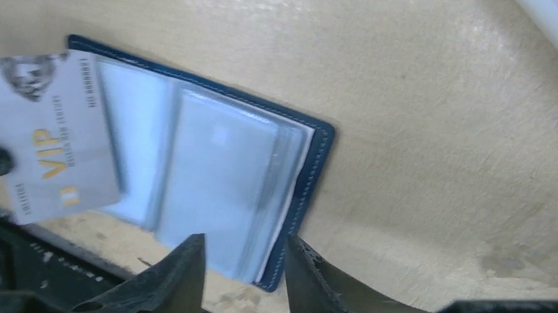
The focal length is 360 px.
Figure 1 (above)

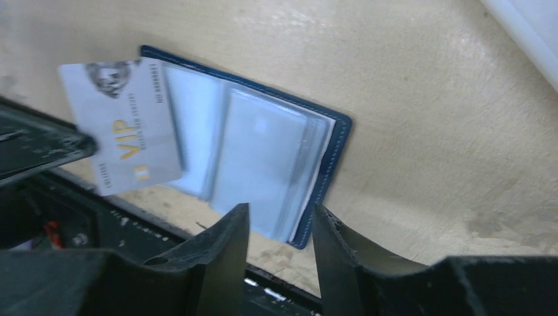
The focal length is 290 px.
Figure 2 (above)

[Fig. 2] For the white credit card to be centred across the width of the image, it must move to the right.
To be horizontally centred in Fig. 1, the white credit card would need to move right.
